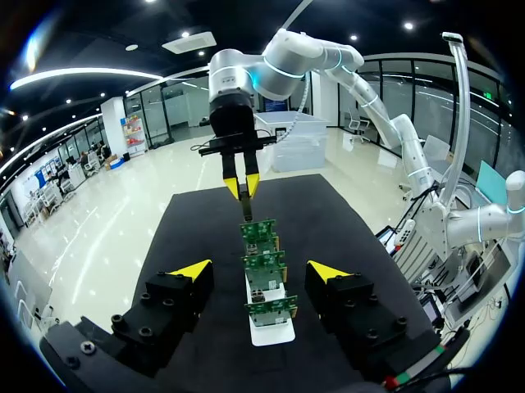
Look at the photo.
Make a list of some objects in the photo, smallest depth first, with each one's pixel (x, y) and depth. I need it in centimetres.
- green circuit board: [278, 311]; 20.5 cm
- green circuit board: [263, 272]; 26.8 cm
- green circuit board: [252, 232]; 31.4 cm
- white power strip: [407, 228]; 52.0 cm
- white office chair: [356, 121]; 412.6 cm

